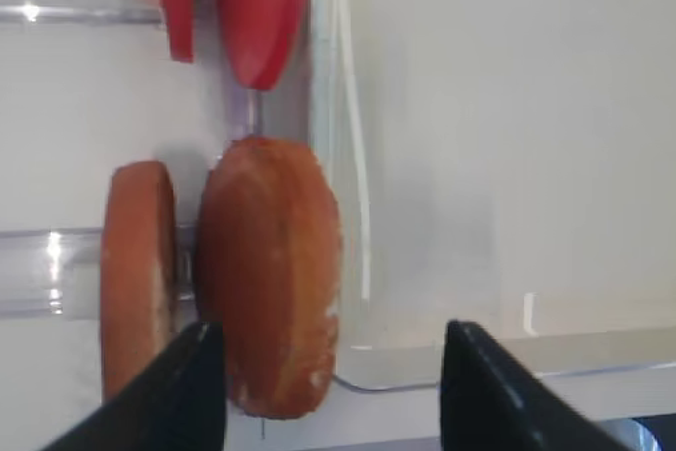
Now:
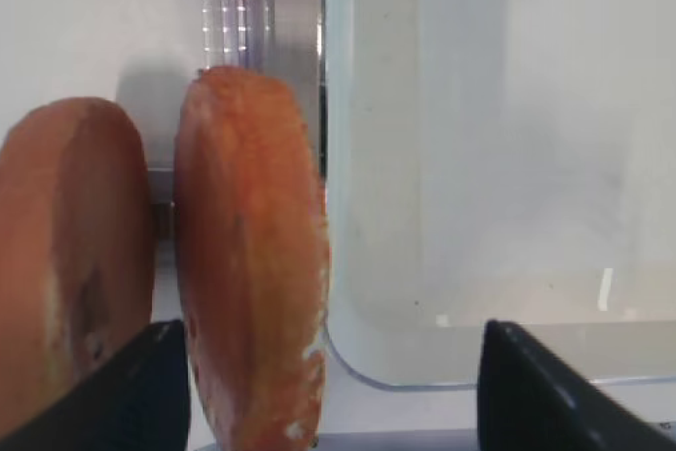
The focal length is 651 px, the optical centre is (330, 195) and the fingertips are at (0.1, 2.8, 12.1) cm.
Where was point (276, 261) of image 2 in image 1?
[311, 246]
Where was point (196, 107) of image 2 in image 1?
[234, 163]
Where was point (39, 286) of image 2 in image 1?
[150, 270]
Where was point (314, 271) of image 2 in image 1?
[334, 254]
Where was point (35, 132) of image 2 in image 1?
[135, 176]
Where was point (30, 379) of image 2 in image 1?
[143, 334]
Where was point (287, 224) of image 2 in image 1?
[317, 224]
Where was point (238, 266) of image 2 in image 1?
[280, 255]
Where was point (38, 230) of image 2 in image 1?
[148, 234]
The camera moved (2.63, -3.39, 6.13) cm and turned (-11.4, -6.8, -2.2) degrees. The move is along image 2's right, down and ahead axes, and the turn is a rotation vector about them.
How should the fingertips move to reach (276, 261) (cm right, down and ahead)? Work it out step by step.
Same point in image 1: (311, 246)
Lens distortion: small
Without the rotation = (311, 246) rotated by (11.4, 6.8, 2.2) degrees = (389, 117)
Disparity in y = 117 - 261 = -144 px
Pixels from centre = 117 - 195 = -78 px
Depth = (focal length · move down - pixels from centre · move ahead) / disparity = (651 · (-3.39) - (-78) · 6.13) / (-144) = (-2206.89 - (-478.14)) / (-144) = -1728.75 / (-144) = 12.0 cm
Right of the camera = (x - centre x) · depth / focal length = (276 - 330) · 12.0 / 651 = -1.0 cm
Down from the camera = (y - centre y) · depth / focal length = (261 - 195) · 12.0 / 651 = 1.2 cm
From the fingertips = (right, down, depth) - fingertips = (-1.0, 1.2, 12.0) - (0.1, 2.8, 12.1) = (-1.1, -1.6, -0.1) cm
Between the fingers? maybe
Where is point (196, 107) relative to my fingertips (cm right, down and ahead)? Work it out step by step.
Same point in image 1: (234, 163)
Lens distortion: small
Without the rotation = (234, 163) rotated by (11.4, 6.8, 2.2) degrees = (314, 29)
Disparity in x = 314 - 196 = 118 px
Pixels from centre = 314 - 330 = -16 px
Depth = (focal length · move right - pixels from centre · move ahead) / disparity = (651 · 2.63 - (-16) · 6.13) / 118 = (1712.13 - (-98.08)) / 118 = 1810.21 / 118 = 15.3 cm
Right of the camera = (x - centre x) · depth / focal length = (196 - 330) · 15.3 / 651 = -3.1 cm
Down from the camera = (y - centre y) · depth / focal length = (107 - 195) · 15.3 / 651 = -2.1 cm
From the fingertips = (right, down, depth) - fingertips = (-3.1, -2.1, 15.3) - (0.1, 2.8, 12.1) = (-3.2, -4.9, 3.2) cm
Between the fingers? no
